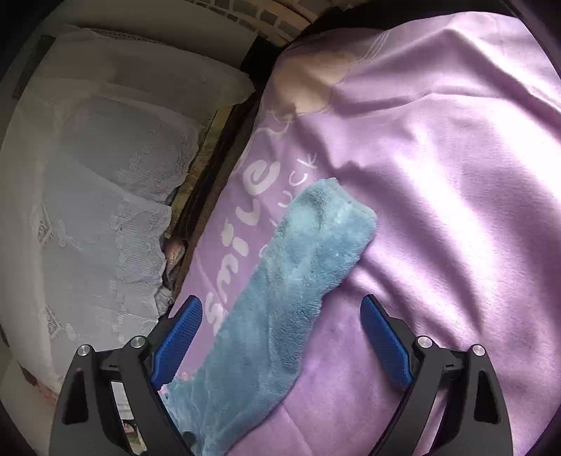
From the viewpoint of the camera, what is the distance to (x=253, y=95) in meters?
0.534

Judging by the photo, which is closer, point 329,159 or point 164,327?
point 164,327

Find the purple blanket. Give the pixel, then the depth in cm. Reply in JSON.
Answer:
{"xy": [456, 175], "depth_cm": 8.5}

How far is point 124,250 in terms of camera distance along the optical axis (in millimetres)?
532

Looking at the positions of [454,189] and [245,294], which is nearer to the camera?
[454,189]

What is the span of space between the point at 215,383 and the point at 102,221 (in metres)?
0.578

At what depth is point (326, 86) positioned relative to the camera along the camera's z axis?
0.199 m

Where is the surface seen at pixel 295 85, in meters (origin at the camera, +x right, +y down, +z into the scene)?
(0.018, -0.211, 0.242)

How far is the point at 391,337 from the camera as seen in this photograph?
3.00 inches

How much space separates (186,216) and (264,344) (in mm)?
524

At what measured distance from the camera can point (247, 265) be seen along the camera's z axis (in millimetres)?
244

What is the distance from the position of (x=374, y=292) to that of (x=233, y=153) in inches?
22.40

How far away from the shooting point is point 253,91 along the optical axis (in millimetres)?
522

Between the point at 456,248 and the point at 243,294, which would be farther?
the point at 243,294

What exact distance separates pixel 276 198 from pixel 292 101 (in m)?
0.138

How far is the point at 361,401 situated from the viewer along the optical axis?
3.61 inches

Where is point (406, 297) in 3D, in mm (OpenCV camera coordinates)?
(64, 30, 97)

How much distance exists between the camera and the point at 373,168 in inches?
5.36
